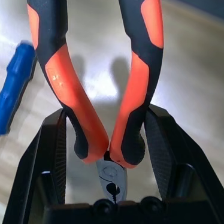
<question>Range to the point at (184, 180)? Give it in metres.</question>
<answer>0.090 m.</answer>
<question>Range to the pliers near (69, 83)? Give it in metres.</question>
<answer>0.107 m.</answer>
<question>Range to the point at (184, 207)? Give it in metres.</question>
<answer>0.067 m.</answer>
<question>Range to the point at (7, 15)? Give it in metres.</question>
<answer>0.232 m.</answer>
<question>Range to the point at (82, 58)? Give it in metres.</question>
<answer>0.234 m.</answer>
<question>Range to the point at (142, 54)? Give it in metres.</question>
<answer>0.099 m.</answer>
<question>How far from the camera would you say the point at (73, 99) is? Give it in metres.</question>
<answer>0.110 m.</answer>
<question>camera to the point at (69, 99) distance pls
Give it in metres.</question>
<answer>0.110 m.</answer>
